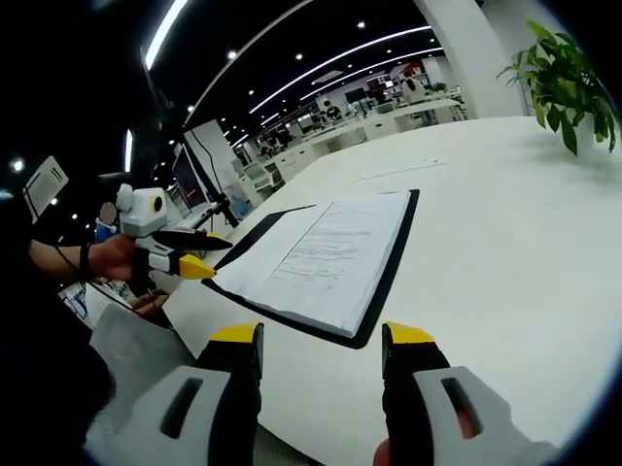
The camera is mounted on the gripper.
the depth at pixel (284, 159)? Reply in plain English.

From the viewpoint of this photo, pixel (284, 159) is 9.5 ft away.

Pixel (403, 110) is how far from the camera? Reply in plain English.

The estimated depth of pixel (403, 110) from the camera is 7.2 ft.

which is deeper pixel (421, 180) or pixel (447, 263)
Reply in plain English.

Of the pair pixel (421, 180) and pixel (447, 263), the one farther out is pixel (421, 180).

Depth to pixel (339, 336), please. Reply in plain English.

In this image, the depth of pixel (339, 336) is roughly 0.7 ft.

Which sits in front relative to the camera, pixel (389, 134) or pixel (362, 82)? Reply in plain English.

In the comparison between pixel (389, 134) and pixel (362, 82), the closer to the camera is pixel (389, 134).

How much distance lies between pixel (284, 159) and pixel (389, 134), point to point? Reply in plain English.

The 3D distance between pixel (284, 159) and pixel (389, 134) comes to 5.1 ft.

